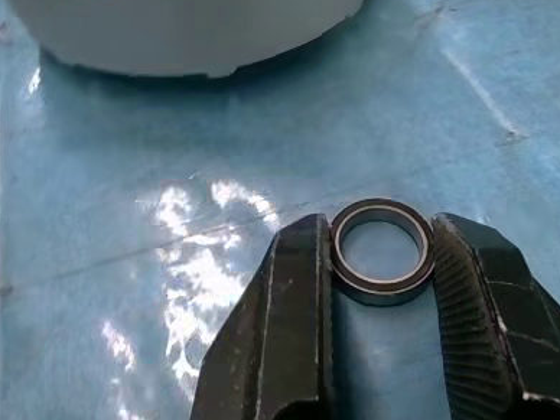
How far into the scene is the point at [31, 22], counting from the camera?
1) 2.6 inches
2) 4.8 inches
2
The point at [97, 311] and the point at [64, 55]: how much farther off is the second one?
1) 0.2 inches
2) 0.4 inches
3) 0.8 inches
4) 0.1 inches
3
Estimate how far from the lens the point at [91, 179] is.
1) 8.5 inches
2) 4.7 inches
2
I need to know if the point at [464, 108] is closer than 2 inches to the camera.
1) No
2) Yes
1
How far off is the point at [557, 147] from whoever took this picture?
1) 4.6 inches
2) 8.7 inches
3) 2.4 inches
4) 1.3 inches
1
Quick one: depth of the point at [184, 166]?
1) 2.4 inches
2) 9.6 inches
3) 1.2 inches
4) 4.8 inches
4
